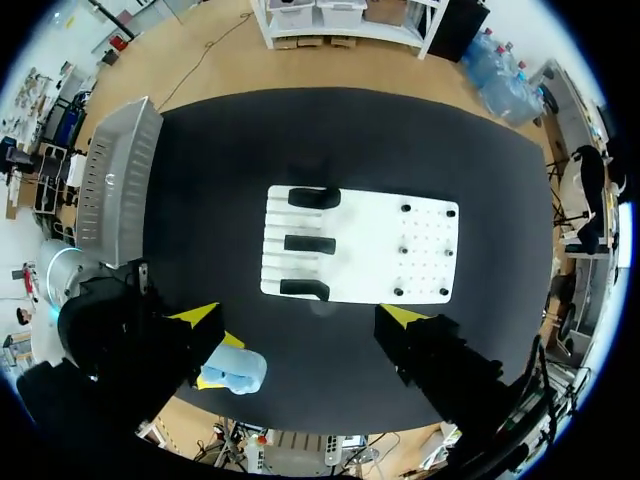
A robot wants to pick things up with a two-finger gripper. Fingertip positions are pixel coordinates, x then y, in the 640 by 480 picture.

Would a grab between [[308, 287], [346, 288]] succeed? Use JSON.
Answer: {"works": false, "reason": "finger_hits_object"}

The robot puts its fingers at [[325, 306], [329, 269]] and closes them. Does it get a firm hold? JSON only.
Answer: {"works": true}

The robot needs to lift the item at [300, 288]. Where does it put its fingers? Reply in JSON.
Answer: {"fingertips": [[304, 300], [306, 271]]}

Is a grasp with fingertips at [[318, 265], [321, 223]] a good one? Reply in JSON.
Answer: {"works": true}

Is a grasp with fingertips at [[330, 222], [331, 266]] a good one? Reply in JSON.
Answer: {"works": true}

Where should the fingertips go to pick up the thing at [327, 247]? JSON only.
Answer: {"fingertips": [[309, 259], [311, 228]]}

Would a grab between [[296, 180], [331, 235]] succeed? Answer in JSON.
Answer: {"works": false, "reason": "blocked"}

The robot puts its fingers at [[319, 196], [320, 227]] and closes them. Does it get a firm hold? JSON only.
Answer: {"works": false, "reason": "finger_hits_object"}

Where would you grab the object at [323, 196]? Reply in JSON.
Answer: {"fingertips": [[312, 217], [316, 183]]}

